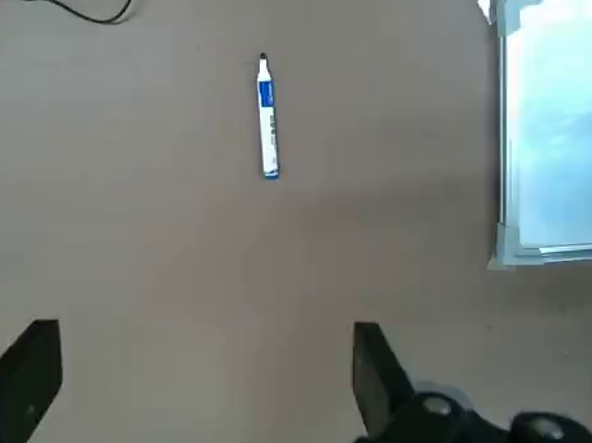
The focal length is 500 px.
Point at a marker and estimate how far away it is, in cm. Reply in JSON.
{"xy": [264, 76], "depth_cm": 53.8}
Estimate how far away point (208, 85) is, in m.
0.553
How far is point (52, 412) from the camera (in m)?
0.621
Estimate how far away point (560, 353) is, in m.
0.580
